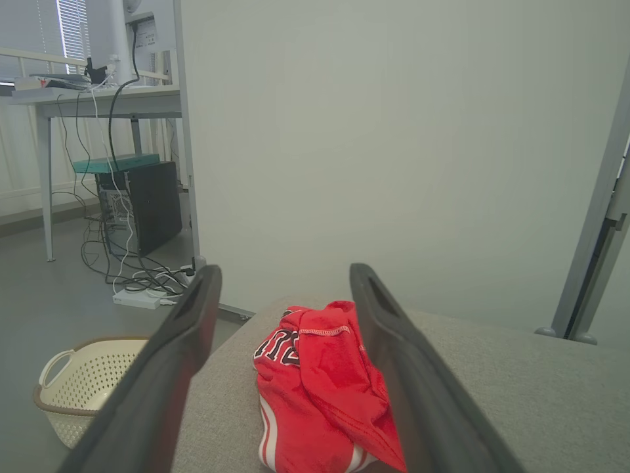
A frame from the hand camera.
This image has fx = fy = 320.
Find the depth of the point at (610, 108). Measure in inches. That's 23.1 in.
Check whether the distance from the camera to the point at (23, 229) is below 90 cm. nope
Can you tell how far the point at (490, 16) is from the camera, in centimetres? 61.4 cm.
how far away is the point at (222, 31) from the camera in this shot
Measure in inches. About 31.7 in from the camera.
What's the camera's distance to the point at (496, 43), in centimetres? I'd estimate 62.4 cm.
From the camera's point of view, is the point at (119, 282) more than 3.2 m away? nope
